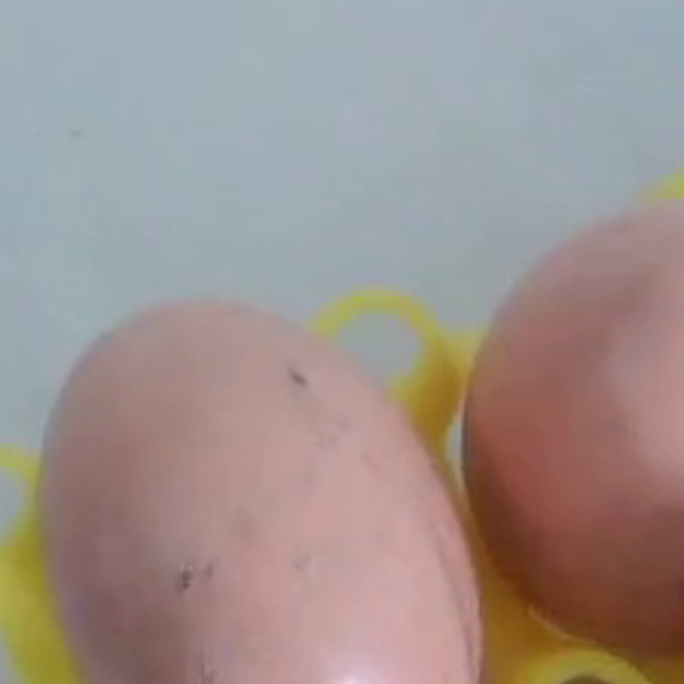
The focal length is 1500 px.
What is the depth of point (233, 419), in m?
0.15
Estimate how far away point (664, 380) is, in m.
0.15
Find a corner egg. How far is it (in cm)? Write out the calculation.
Location: (264, 557)
Edge pixels: (59, 616), (454, 511)
Size in the image = √((454 - 59)² + (616 - 511)²) = 409 px
True size ≈ 4.3 cm
Depth = focal length · true size / size in the image = 1500 · 4.3 / 409 = 15.8 cm
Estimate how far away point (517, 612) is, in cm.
17.1
